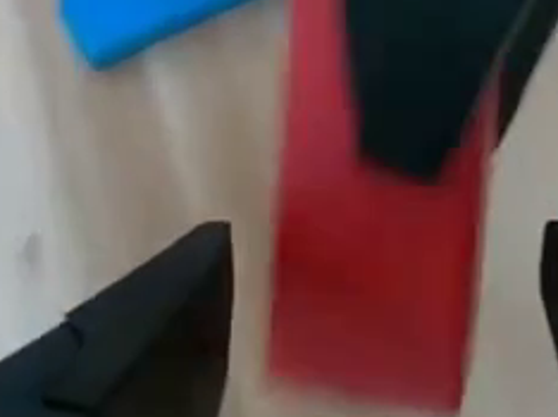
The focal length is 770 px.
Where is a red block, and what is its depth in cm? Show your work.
Pixel: (380, 234)
Opposite edges: (281, 191), (483, 205)
Size in pixels = sqrt((483 - 281)**2 + (205 - 191)**2) = 202 px
Physical size ~ 2.8 cm
Depth = focal length * physical size / size in pixels = 770 * 2.8 / 202 = 10.7 cm
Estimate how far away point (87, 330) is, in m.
0.072
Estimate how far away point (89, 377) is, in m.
0.063
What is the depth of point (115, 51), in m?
0.245
